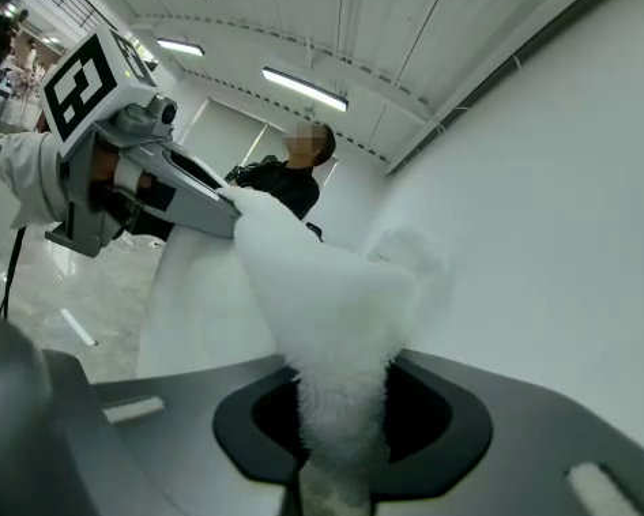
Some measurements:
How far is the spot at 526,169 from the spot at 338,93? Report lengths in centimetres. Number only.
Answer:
262.4
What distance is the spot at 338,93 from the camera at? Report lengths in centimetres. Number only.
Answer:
224.8
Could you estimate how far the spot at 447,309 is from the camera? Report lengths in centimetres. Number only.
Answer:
64.6
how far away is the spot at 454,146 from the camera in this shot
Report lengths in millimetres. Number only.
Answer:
1268
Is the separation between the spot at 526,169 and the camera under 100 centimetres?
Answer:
yes
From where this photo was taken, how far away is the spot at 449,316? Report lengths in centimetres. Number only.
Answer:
61.7
